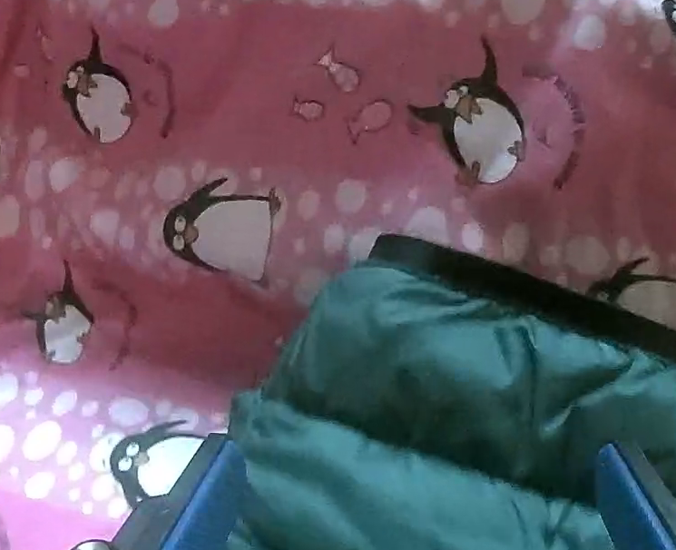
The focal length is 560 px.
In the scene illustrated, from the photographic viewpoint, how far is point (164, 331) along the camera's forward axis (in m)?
0.265

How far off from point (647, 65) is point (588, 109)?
0.031m

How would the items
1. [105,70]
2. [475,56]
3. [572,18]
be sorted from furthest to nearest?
1. [105,70]
2. [475,56]
3. [572,18]

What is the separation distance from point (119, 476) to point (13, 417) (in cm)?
6.8

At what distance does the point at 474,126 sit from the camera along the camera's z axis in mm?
224

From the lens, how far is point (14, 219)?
10.74 inches

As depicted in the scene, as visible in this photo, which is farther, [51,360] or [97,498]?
[51,360]

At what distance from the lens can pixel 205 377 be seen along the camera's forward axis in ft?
0.843

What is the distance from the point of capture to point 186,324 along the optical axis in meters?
0.263

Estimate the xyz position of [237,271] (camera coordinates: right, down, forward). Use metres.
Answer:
(-0.045, -0.002, 0.247)

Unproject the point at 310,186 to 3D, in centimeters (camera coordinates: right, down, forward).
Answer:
(-1.2, -3.8, 23.8)

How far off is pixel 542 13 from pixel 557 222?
0.090 m

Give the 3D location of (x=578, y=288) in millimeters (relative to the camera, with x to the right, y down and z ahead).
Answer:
(104, 5, 227)

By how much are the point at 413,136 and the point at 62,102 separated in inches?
6.97

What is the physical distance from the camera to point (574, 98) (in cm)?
20.4

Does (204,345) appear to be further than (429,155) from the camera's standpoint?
Yes

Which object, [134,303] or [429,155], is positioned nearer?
[429,155]

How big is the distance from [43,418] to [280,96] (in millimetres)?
180

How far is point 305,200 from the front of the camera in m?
0.239

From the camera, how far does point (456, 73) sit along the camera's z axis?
0.728 ft

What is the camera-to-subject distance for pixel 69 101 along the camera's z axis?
25.2cm

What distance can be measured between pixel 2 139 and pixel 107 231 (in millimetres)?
90

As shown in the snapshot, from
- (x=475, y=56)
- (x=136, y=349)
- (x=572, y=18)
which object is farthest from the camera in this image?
(x=136, y=349)
